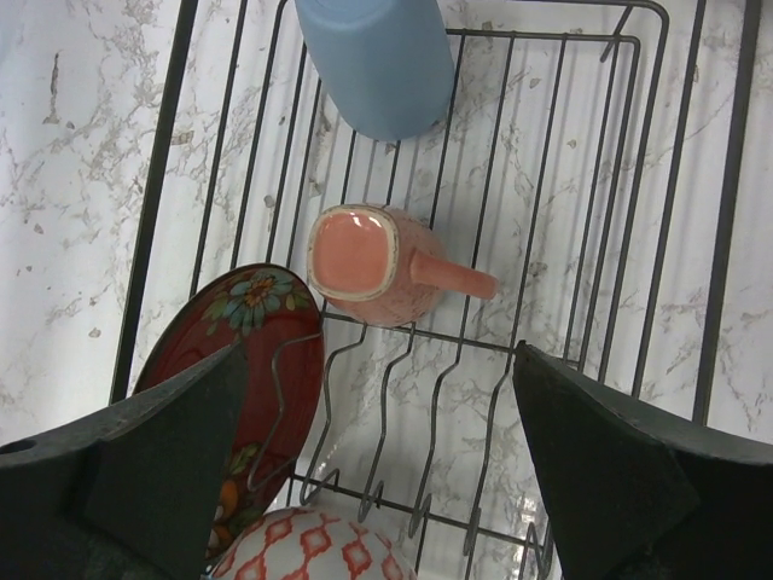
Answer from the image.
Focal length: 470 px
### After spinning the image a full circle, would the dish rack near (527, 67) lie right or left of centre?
right

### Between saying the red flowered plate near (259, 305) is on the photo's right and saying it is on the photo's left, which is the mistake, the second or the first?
the first

